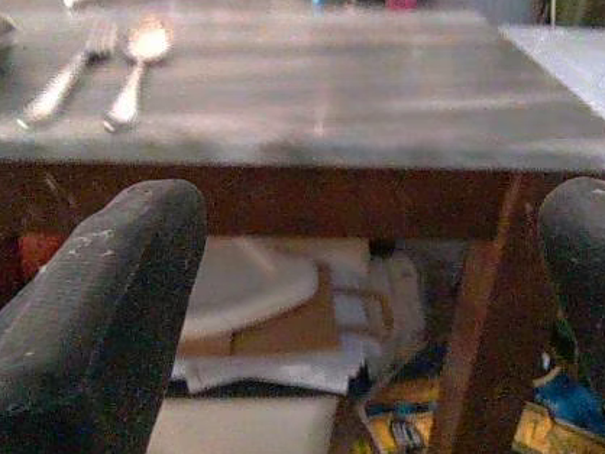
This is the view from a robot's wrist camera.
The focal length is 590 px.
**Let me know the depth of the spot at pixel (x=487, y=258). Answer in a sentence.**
From the viewpoint of this photo, the spot at pixel (x=487, y=258) is 43.5 cm away.

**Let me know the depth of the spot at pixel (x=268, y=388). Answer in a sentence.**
From the viewpoint of this photo, the spot at pixel (x=268, y=388) is 81.0 cm away.

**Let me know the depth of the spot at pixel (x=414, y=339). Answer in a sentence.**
From the viewpoint of this photo, the spot at pixel (x=414, y=339) is 91.4 cm away.

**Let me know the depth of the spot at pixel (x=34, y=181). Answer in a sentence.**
From the viewpoint of this photo, the spot at pixel (x=34, y=181) is 37.5 cm away.

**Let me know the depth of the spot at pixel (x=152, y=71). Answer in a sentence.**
From the viewpoint of this photo, the spot at pixel (x=152, y=71) is 42.9 cm away.

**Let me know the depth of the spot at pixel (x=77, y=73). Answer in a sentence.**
From the viewpoint of this photo, the spot at pixel (x=77, y=73) is 42.0 cm away.

